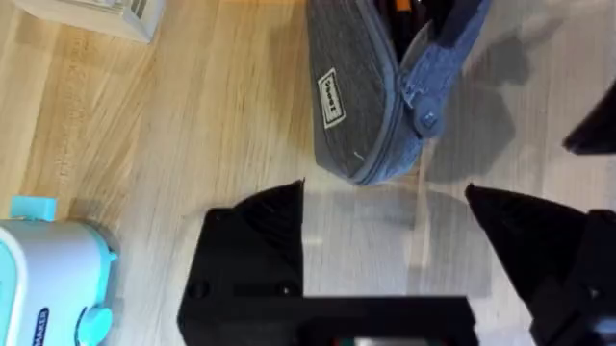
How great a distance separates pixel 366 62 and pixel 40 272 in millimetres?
225

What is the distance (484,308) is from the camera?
25.6cm

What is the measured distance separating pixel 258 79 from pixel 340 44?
0.313ft

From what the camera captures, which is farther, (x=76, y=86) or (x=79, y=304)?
(x=76, y=86)

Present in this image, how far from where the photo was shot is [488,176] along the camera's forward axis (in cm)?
26.9

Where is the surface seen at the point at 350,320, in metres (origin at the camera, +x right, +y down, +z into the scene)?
(0.013, 0.042, 0.103)

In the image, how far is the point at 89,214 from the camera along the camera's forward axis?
11.28 inches

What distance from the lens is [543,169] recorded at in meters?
0.267

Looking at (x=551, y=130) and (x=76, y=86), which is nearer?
(x=551, y=130)

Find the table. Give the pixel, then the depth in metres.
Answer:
(193, 126), 0.291 metres

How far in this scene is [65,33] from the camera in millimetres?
311

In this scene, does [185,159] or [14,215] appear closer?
[14,215]

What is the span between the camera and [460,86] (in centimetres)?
28.1

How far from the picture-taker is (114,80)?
0.302m

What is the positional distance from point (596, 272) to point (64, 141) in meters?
0.362

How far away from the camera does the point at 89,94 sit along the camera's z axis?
301 millimetres

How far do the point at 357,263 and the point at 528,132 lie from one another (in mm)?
168

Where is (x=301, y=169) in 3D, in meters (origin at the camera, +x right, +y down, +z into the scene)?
(-0.003, -0.006, 0.280)
